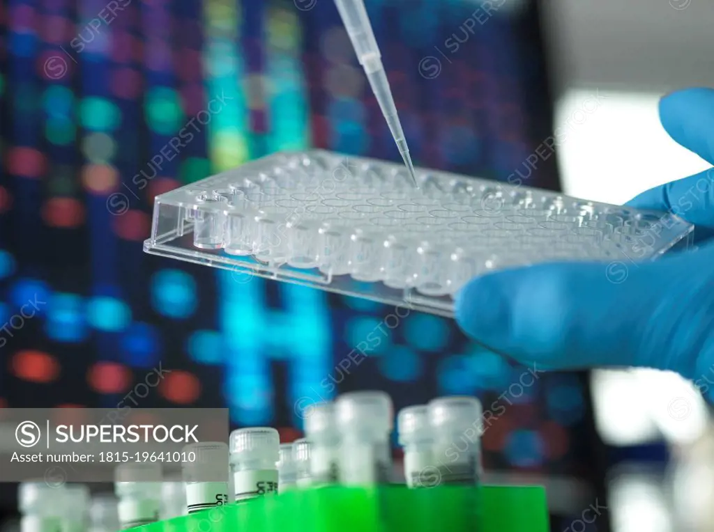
- Point column 576, row 280 — depth in inches?
= 11.5
- From this vantage point, how far off is the sample tube at column 365, row 437 in inches?
= 11.0
- From the camera, how far is the white cap on tube at column 365, row 413 in inches?
= 11.0
- Camera-to-clear plastic well plate range in inches?
= 11.9
- Not the pixel distance, the real one: how far is the clear plastic well plate at column 388, row 228 from the sample tube at column 365, row 437 in inches?
= 2.0
- need distance the white cap on tube at column 365, row 413 to point column 576, row 280
Give it in inches.
= 2.3
- Estimate how far from the lens point column 421, row 249 is. Give it in inches.
= 11.7
- What's the camera's distance to point column 450, row 425 in inches?
= 10.9
